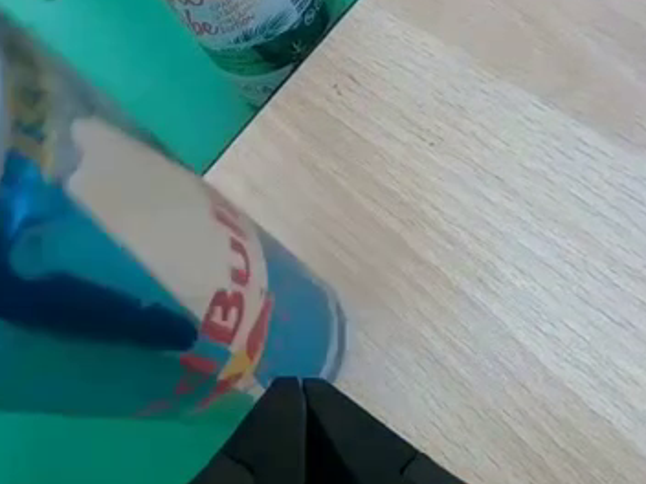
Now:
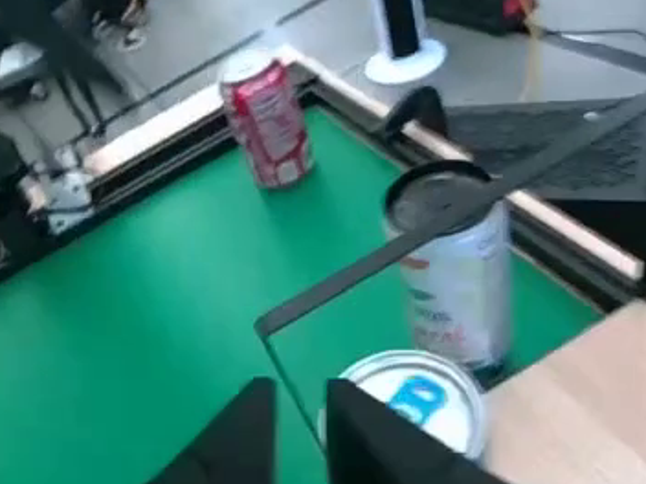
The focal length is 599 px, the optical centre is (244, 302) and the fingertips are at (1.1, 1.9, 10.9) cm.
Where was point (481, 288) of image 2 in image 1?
out of view
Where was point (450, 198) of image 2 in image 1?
out of view
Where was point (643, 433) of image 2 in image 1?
[528, 44]
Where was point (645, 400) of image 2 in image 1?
out of view
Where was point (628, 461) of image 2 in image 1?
[514, 102]
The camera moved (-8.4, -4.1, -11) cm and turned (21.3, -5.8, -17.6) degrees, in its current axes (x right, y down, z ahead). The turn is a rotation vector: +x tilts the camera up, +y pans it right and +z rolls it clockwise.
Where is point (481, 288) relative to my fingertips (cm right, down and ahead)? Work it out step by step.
Match in image 1: out of view, so can't triangulate
Depth by eye ≈ 29.7 cm
Right of the camera = (x - centre x) * depth / focal length = (481 - 244) * 29.7 / 599 = 11.8 cm
Down from the camera = (y - centre y) * depth / focal length = (288 - 302) * 29.7 / 599 = -0.7 cm
Offset = (right, down, depth) - fingertips = (11.8, -0.7, 29.7) - (1.1, 1.9, 10.9) = (10.7, -2.6, 18.8) cm
Would the fingertips close on that exact spot? no
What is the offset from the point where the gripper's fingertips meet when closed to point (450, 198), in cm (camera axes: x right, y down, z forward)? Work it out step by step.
Match in image 1: out of view, so can't triangulate
Depth by eye ≈ 28.2 cm
Right of the camera = (x - centre x) * depth / focal length = (450 - 244) * 28.2 / 599 = 9.7 cm
Down from the camera = (y - centre y) * depth / focal length = (198 - 302) * 28.2 / 599 = -4.9 cm
Offset = (right, down, depth) - fingertips = (9.7, -4.9, 28.2) - (1.1, 1.9, 10.9) = (8.6, -6.8, 17.3) cm
Would the fingertips close on that exact spot? no
